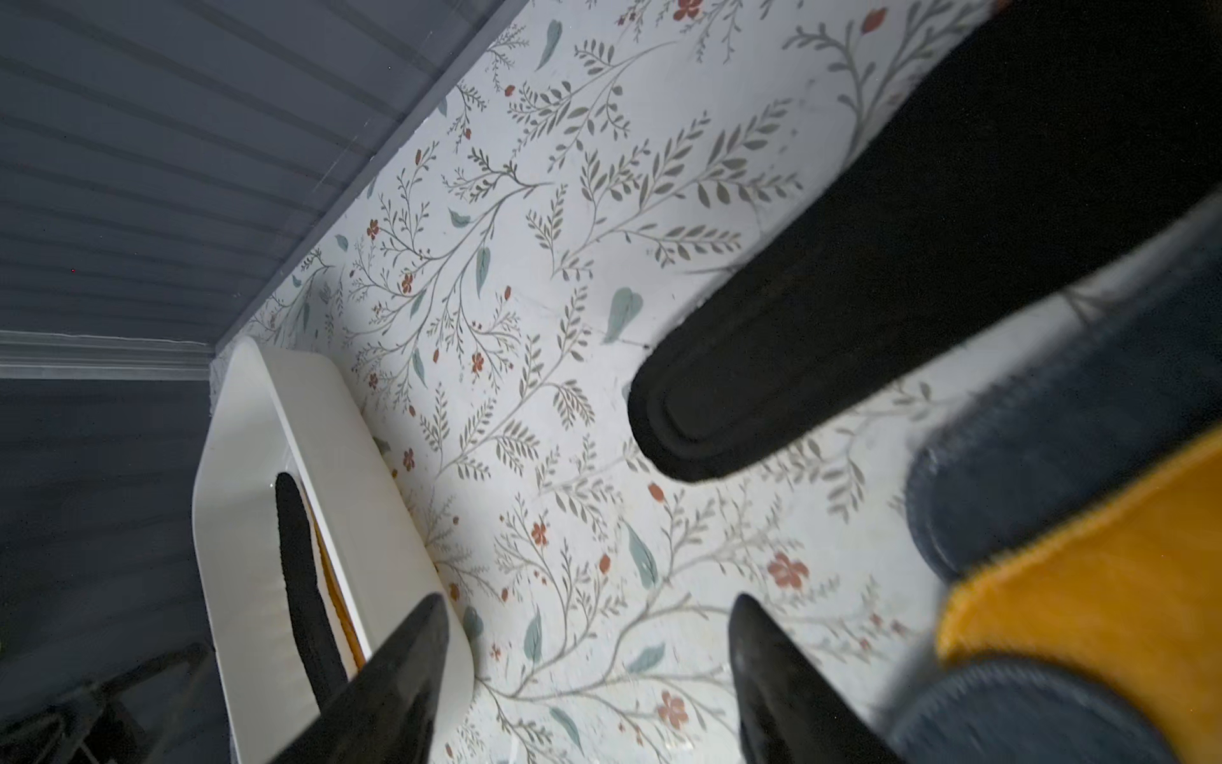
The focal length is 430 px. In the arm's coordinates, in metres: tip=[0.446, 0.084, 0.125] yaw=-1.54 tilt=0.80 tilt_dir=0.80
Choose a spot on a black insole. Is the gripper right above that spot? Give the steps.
Black insole: pixel (1050, 147)
Where the gripper would land: (746, 518)
Offset right in the picture ≈ 0.097 m
Offset up in the picture ≈ 0.118 m
Picture right, in the arm's axes = (cos(yaw), sin(yaw)) = (cos(-1.54), sin(-1.54)) = (0.031, -1.000)
Picture up, in the arm's axes = (-sin(yaw), cos(yaw)) = (1.000, 0.031)
Move = offset right × picture right + offset up × picture up = 0.097 × (0.031, -1.000) + 0.118 × (1.000, 0.031) = (0.121, -0.093) m
New position = tip + move = (0.446, 0.084) + (0.121, -0.093) = (0.567, -0.009) m
Length of the move = √(0.121² + (-0.093)²) = 0.153 m
Lined up (within 0.02 m)? 0.153 ≥ 0.02, so no
